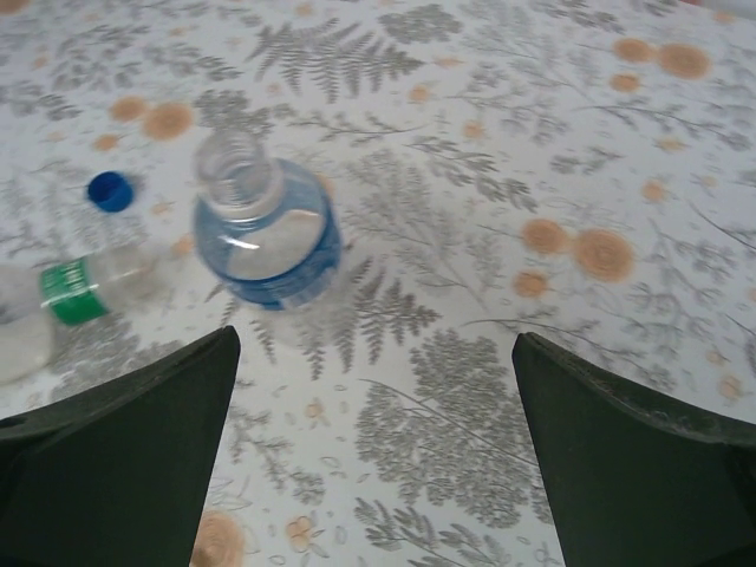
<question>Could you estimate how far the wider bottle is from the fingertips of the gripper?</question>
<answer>0.233 m in a straight line.</answer>
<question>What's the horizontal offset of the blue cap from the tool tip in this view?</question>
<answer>Estimate: 0.206 m left.</answer>
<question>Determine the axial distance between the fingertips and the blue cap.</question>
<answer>Approximately 0.201 m.</answer>
